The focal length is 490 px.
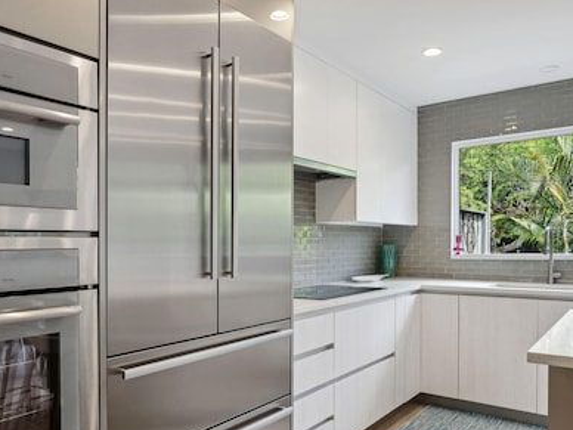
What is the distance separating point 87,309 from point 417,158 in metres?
3.46

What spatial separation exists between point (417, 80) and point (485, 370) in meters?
2.15

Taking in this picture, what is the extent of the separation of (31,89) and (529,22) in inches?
101

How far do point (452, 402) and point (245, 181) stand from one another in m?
2.54

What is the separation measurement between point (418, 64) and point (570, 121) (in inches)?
51.6

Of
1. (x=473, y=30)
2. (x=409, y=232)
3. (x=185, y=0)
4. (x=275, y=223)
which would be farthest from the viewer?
(x=409, y=232)

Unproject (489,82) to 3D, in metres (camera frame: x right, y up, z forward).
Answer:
(1.55, 1.00, 3.75)

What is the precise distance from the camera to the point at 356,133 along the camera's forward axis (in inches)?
135

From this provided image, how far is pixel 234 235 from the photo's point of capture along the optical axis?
6.46ft

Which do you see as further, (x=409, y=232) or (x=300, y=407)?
(x=409, y=232)

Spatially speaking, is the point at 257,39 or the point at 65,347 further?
the point at 257,39

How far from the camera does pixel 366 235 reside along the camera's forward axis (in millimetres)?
4233

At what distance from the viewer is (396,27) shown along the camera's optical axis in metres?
2.83

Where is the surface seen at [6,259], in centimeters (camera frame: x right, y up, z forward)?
(-74, -12, 132)

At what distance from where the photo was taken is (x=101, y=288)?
5.03 ft

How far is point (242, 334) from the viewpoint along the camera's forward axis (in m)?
2.04

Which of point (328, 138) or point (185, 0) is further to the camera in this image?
point (328, 138)

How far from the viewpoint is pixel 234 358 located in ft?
6.51

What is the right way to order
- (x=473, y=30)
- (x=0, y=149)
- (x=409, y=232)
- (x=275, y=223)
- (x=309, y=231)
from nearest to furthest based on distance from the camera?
(x=0, y=149), (x=275, y=223), (x=473, y=30), (x=309, y=231), (x=409, y=232)

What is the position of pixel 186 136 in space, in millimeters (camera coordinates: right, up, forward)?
(-362, 282, 1827)

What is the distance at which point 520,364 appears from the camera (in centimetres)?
318

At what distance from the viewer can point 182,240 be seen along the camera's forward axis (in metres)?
1.79

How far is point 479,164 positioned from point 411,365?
185 cm
